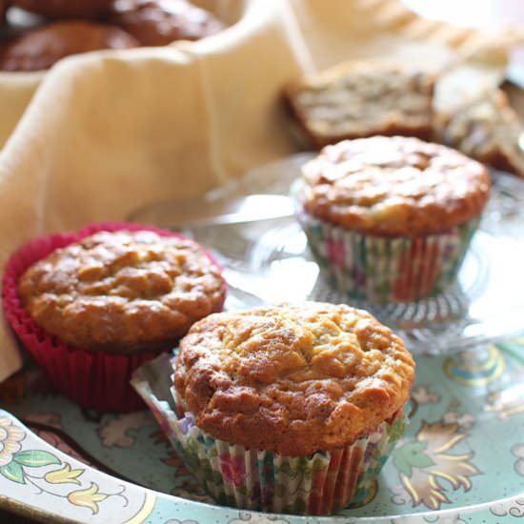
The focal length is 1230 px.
Q: Camera-to-pleated paper baking cup at 267,467 range? [metres]
A: 0.36 m
Q: Camera-to-muffin in floral liner at 283,405 range? [metres]
A: 0.36 m
Q: Camera-to-point 69,367 range? [metres]
A: 0.42 m
Q: Camera-to-point 300,361 range? [metres]
A: 0.37 m
Q: Camera-to-point 30,254 range? [metres]
A: 0.45 m
Q: Camera-to-point 386,412 range? [metres]
A: 0.36 m
Q: What is the Euclidean distance between the pleated paper baking cup at 267,467 and the muffin in floral liner at 283,405? [metres]
A: 0.02 m
